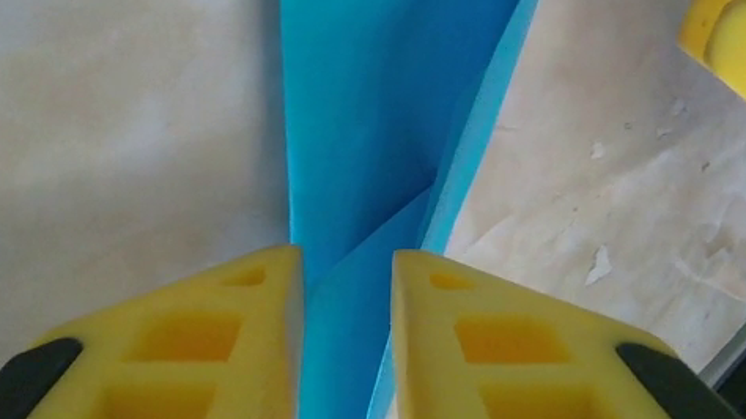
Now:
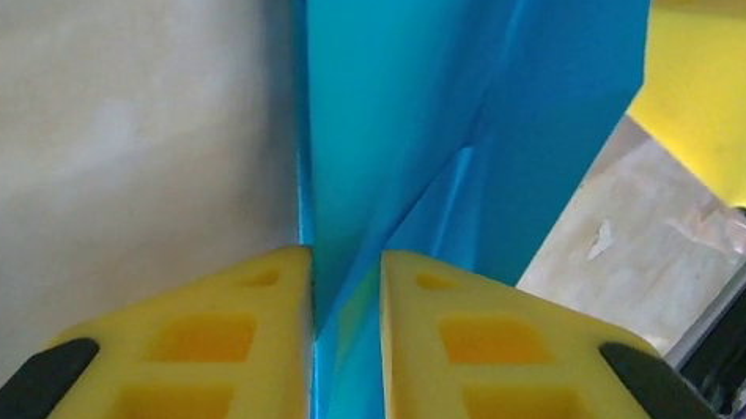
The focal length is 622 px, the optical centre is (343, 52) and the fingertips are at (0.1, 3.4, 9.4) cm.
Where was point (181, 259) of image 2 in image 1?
[201, 240]
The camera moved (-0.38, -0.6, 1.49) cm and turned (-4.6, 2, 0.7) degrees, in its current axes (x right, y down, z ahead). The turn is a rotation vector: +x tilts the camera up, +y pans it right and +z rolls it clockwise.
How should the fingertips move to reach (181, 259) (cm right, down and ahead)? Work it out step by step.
Match in image 1: (201, 240)
Lens distortion: small
With the camera's turn undone = (201, 240) rotated by (4.6, -2, -0.7) degrees = (183, 190)
Disparity in y = 190 − 259 = -69 px
Pixels from centre = 190 − 52 = 138 px
Depth = (focal length × move down − pixels from centre × move ahead) / disparity = (622 × (-0.6) − 138 × 1.49) / (-69) = (-373.2 − 205.62) / (-69) = -578.82 / (-69) = 8.4 cm
Right of the camera = (x − centre x) × depth / focal length = (181 − 343) × 8.4 / 622 = -2.2 cm
Down from the camera = (y − centre y) × depth / focal length = (259 − 52) × 8.4 / 622 = 2.8 cm
Offset = (right, down, depth) − fingertips = (-2.2, 2.8, 8.4) − (0.1, 3.4, 9.4) = (-2.3, -0.6, -1.0) cm
If I closed now, would that point be between the fingertips? maybe
